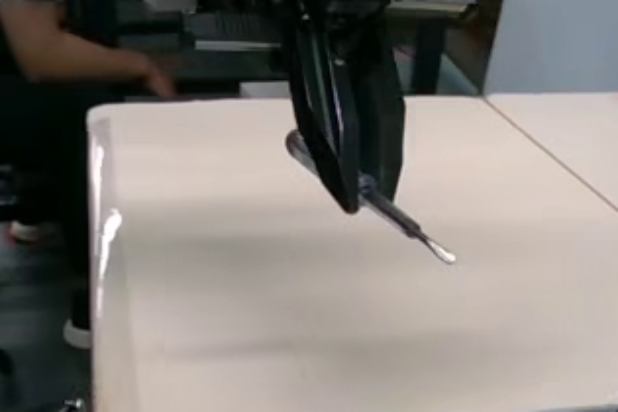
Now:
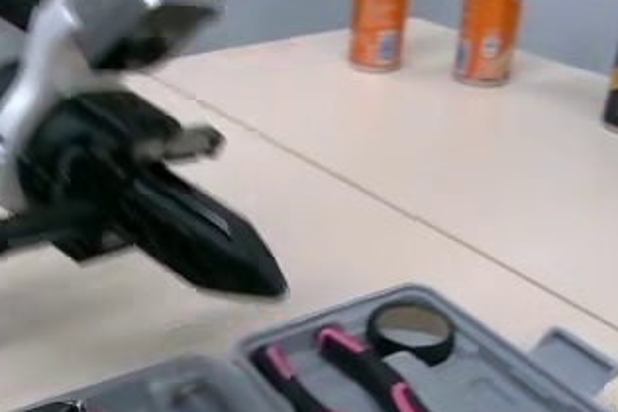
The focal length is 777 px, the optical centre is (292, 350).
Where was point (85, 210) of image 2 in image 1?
moved
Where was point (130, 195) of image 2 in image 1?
moved
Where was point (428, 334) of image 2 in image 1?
out of view
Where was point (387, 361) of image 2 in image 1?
out of view
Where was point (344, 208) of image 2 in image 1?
out of view
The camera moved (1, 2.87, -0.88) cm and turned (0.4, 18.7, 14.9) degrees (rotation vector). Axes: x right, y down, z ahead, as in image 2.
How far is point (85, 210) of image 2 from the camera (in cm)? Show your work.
Same point in image 1: it moved, so can't triangulate
Estimated depth ≈ 29.4 cm
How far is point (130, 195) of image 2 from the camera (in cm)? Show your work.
Same point in image 1: it moved, so can't triangulate
Estimated depth ≈ 28.9 cm
